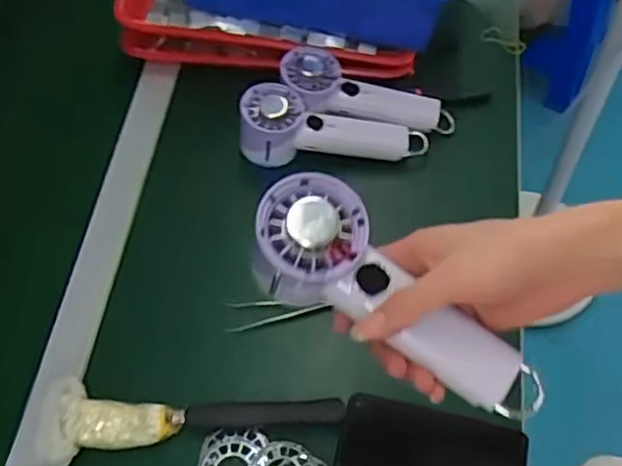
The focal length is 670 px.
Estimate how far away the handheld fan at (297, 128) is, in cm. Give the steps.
Endpoints: (239, 135), (426, 135)
Physical size ≈ 19.6 cm
Size in the image = 426 − 239 = 187 px
Distance from the camera = focal length × physical size ÷ size in the image = 670 × 19.6 ÷ 187 = 70.2 cm
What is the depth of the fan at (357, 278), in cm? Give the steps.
Endpoints: (254, 221), (537, 374)
Physical size ≈ 18.5 cm
Size in the image = √((537 − 254)² + (374 − 221)²) = 322 px
Distance from the camera = focal length × physical size ÷ size in the image = 670 × 18.5 ÷ 322 = 38.5 cm
